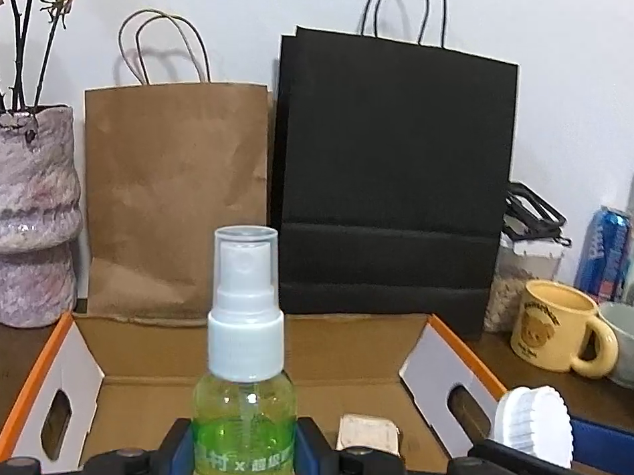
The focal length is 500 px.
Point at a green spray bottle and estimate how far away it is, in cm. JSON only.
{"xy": [243, 402], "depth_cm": 13.4}
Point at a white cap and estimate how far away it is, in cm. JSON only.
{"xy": [247, 351], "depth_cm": 13.2}
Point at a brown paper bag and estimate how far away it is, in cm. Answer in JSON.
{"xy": [176, 157], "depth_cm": 52.2}
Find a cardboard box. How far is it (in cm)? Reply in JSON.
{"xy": [109, 384], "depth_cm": 43.8}
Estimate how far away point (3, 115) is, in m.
0.42
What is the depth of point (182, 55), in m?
0.53
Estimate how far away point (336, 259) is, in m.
0.52
